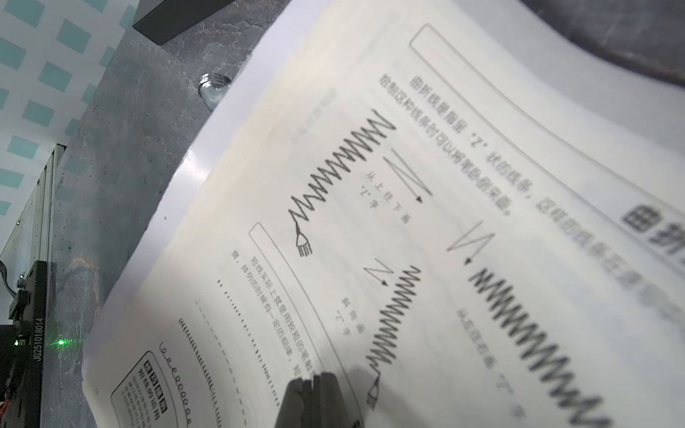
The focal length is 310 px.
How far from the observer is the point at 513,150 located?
8.6 centimetres

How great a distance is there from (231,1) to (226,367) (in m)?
0.219

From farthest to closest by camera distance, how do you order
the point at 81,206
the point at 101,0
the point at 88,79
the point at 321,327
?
the point at 88,79 → the point at 101,0 → the point at 81,206 → the point at 321,327

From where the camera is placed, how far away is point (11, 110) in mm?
389

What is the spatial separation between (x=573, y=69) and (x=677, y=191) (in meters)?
0.036

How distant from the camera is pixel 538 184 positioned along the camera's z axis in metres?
0.081

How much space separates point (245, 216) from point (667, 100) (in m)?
0.129

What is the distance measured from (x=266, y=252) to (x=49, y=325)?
0.995ft

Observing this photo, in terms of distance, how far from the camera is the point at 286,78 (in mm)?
124

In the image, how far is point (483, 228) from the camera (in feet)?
0.279

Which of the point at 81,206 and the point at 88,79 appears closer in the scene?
the point at 81,206

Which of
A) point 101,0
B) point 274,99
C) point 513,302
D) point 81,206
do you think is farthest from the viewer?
point 101,0

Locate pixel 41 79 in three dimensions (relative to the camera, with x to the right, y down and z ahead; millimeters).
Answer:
(-409, -170, 388)

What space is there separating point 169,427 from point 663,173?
0.185m

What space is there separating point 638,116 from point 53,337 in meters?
0.400

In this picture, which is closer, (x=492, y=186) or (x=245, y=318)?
(x=492, y=186)

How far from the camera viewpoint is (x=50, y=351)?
0.255 m

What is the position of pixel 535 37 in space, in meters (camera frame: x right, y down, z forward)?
(0.051, -0.044, 0.092)

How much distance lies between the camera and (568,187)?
78mm

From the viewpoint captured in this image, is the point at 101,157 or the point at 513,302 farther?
the point at 101,157

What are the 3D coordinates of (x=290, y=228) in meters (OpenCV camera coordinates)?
(-0.021, 0.006, 0.122)

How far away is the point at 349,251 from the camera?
0.349ft

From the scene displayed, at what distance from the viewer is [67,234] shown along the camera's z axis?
12.08 inches
